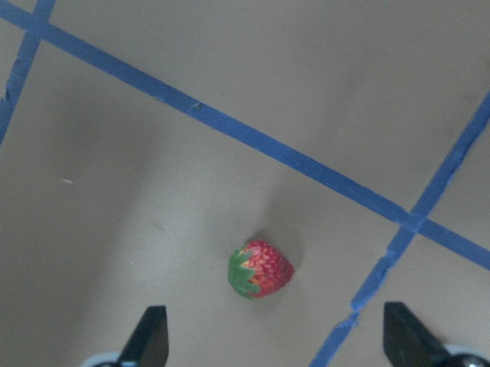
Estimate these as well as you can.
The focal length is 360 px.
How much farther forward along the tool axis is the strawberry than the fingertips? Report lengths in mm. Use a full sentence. The strawberry lies ahead of the gripper tips, along the gripper axis, by 24 millimeters.
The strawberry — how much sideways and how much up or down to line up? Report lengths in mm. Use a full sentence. To face the strawberry head-on, the hand should translate 6 millimeters left and 11 millimeters up.
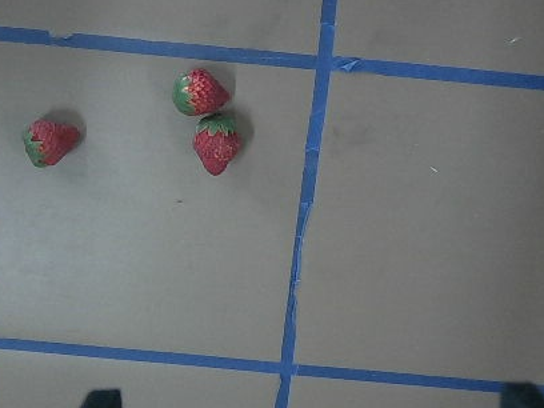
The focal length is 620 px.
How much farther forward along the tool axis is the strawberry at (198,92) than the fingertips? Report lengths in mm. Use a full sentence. The strawberry at (198,92) lies ahead of the gripper tips, along the gripper axis, by 254 millimeters.
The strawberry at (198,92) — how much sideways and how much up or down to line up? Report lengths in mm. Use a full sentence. To face the strawberry at (198,92) head-on, the hand should translate 56 millimeters left and 88 millimeters up.
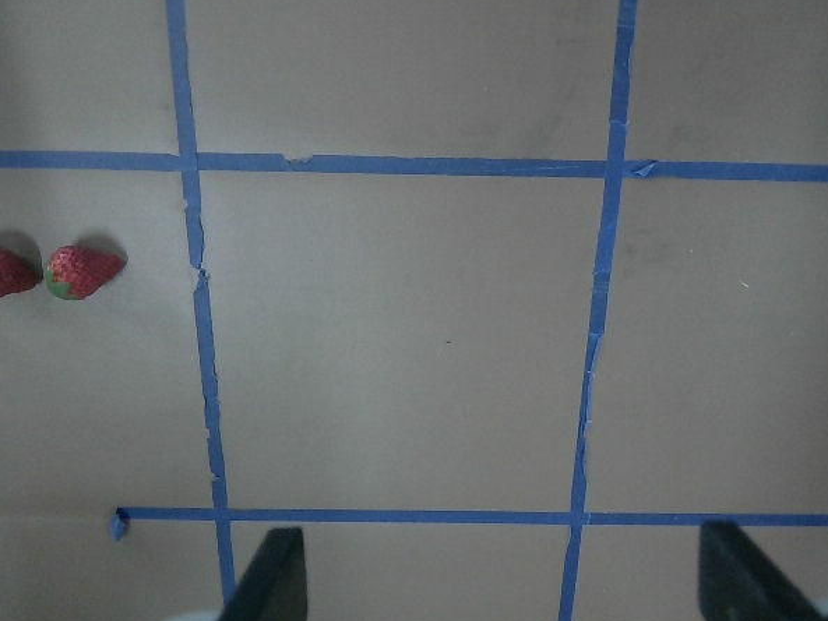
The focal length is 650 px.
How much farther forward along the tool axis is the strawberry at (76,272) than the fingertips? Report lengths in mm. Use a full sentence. The strawberry at (76,272) lies ahead of the gripper tips, along the gripper axis, by 205 millimeters.
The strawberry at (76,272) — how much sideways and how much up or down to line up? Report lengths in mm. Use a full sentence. To face the strawberry at (76,272) head-on, the hand should translate 222 millimeters left and 55 millimeters up.
